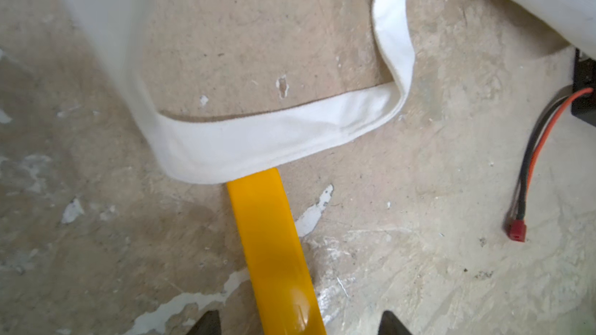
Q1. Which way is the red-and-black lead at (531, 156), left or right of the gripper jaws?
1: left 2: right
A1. 2: right

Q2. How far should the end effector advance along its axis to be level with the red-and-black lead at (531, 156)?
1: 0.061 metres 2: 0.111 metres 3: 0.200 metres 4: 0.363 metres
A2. 2: 0.111 metres

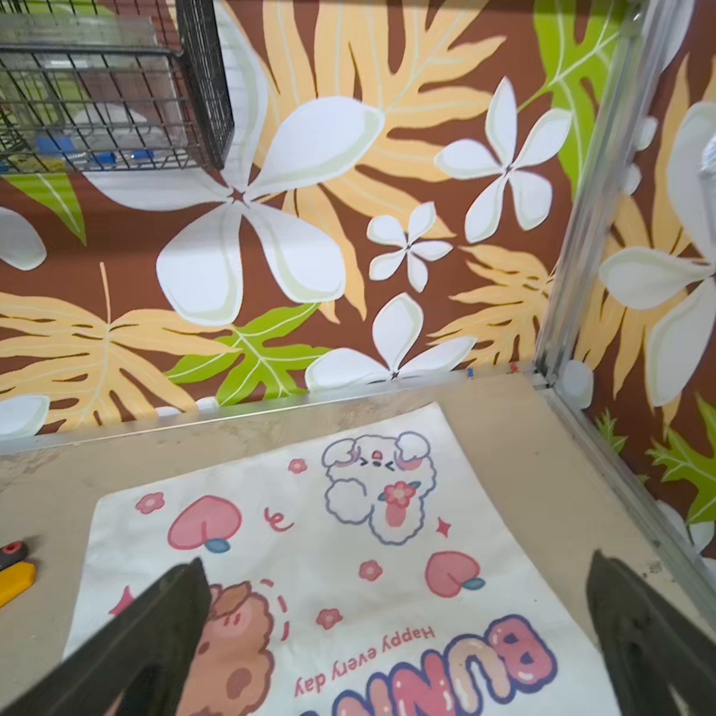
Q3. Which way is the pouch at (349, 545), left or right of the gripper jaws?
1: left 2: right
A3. 1: left

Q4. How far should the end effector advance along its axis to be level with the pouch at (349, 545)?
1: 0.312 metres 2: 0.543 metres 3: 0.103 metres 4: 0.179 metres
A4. 4: 0.179 metres

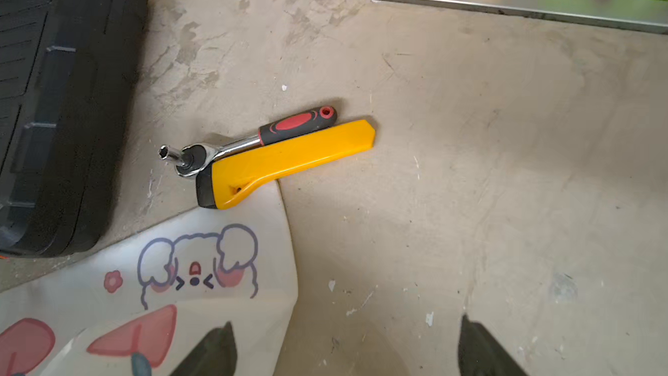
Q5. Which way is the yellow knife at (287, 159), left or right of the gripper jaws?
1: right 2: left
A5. 2: left

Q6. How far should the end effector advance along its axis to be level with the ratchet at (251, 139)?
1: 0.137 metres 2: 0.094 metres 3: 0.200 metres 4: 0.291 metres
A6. 3: 0.200 metres

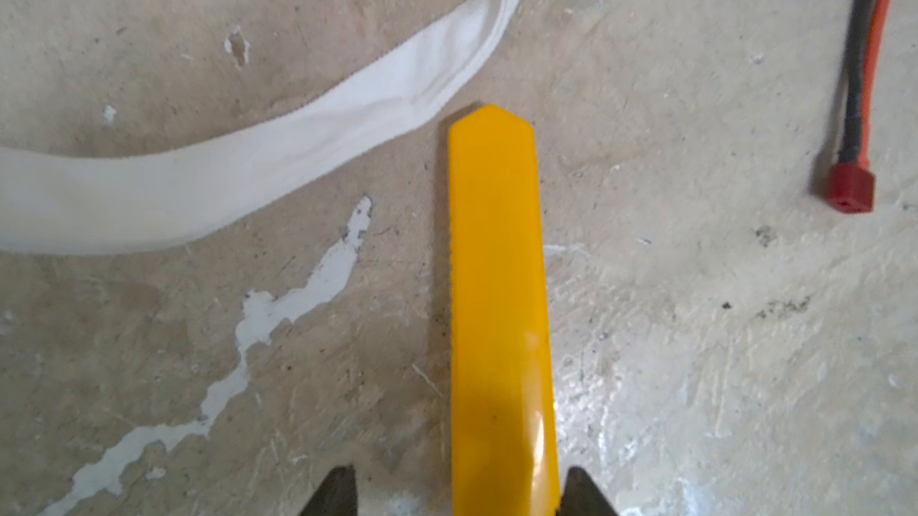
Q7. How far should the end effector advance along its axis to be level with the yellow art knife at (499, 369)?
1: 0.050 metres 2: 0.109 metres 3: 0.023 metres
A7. 3: 0.023 metres

